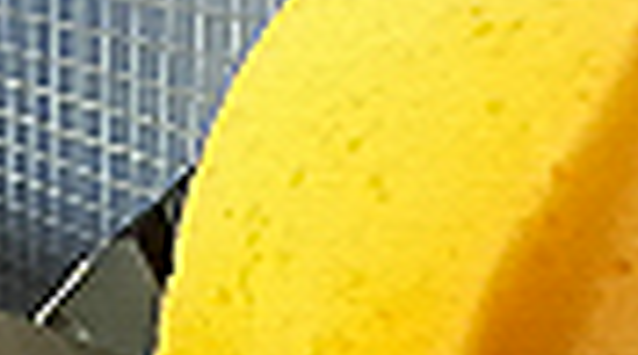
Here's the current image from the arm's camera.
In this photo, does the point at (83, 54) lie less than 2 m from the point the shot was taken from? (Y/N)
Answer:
Y
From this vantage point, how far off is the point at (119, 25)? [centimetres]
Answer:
86.5 cm
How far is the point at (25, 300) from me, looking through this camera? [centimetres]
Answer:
109.9 cm
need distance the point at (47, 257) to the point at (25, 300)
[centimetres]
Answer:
12.2 cm
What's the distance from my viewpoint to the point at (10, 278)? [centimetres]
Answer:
110.6 cm
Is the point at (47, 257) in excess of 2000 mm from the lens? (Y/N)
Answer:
N
